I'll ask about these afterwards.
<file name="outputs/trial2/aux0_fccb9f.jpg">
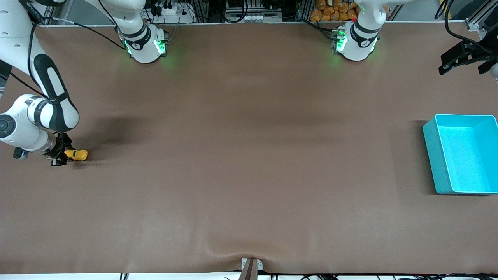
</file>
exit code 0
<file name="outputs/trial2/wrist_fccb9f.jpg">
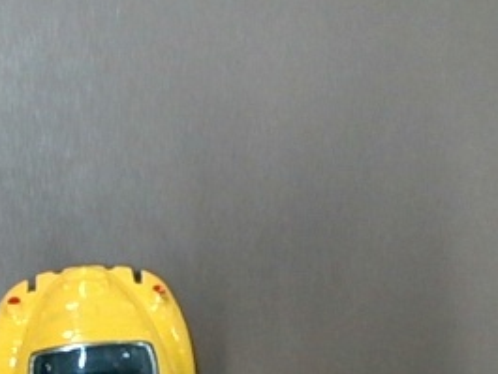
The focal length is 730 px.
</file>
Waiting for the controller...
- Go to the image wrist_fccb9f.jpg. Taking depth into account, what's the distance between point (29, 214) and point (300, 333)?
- About 0.072 meters.
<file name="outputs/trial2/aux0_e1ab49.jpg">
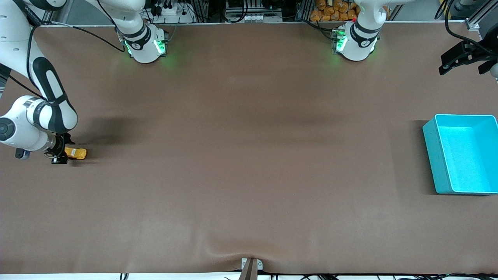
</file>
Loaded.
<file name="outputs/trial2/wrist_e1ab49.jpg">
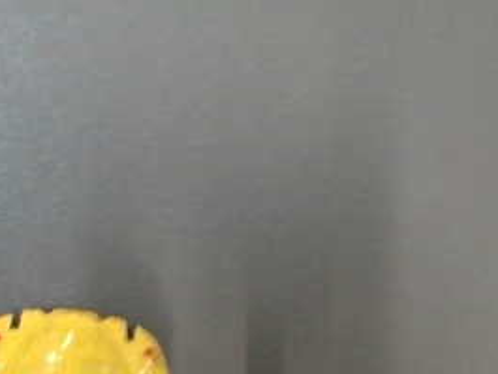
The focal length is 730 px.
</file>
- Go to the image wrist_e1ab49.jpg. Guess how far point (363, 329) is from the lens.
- About 0.176 meters.
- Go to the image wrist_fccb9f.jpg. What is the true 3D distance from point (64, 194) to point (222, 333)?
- About 0.051 meters.
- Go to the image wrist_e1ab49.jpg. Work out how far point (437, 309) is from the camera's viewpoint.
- About 0.181 meters.
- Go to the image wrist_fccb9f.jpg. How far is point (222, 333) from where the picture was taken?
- About 0.176 meters.
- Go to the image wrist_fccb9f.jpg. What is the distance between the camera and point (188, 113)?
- About 0.180 meters.
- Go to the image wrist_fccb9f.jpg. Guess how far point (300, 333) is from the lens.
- About 0.179 meters.
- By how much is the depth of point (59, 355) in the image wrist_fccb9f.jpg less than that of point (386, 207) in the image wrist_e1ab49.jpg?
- 0.037 meters.
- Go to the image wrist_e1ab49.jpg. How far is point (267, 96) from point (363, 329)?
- About 0.060 meters.
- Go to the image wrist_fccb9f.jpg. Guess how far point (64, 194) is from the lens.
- About 0.173 meters.
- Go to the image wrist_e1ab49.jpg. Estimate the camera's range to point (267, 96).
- About 0.175 meters.
